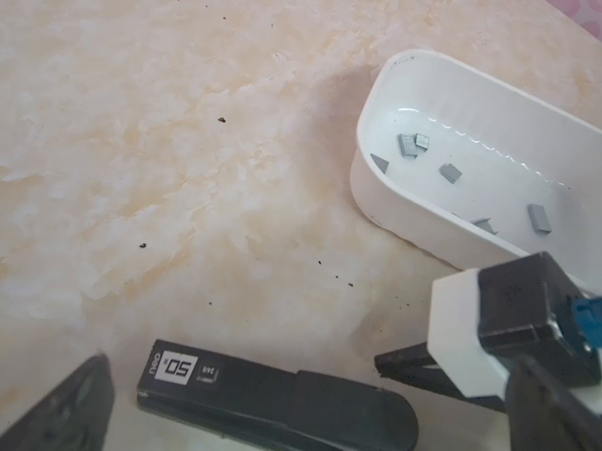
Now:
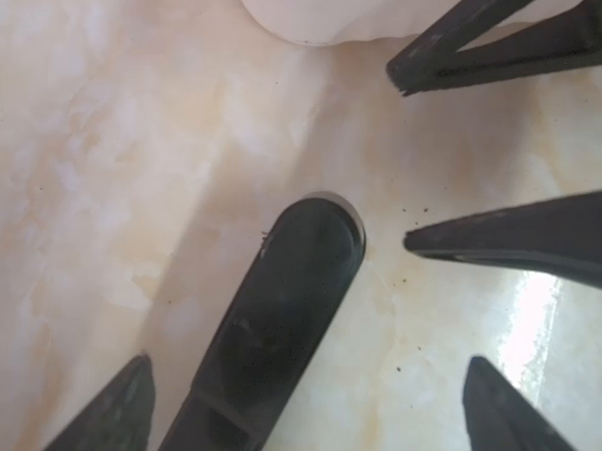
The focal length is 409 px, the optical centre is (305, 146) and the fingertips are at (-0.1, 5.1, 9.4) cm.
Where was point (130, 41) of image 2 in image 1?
[300, 138]
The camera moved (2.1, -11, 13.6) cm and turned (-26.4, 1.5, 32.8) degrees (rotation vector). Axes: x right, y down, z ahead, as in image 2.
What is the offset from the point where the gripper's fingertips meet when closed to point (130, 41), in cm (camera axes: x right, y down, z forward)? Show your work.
Match in image 1: (300, 138)
Lens distortion: small
Corrected for the turn = (300, 138) rotated by (26.4, -1.5, -32.8) degrees = (227, -47)
Shift in x = 227 − 130 = 97 px
Pixels from centre = 227 − 305 = -78 px
Depth = (focal length × move right − pixels from centre × move ahead) / shift = (409 × 2.1 − (-78) × 13.6) / 97 = (858.9 − (-1060.8)) / 97 = 1919.7 / 97 = 19.8 cm
Right of the camera ≈ -8.5 cm
Down from the camera ≈ -4.7 cm
From the fingertips = (right, down, depth) − fingertips = (-8.5, -4.7, 19.8) − (-0.1, 5.1, 9.4) = (-8.4, -9.8, 10.4) cm
Is that point where the fingertips would close? no
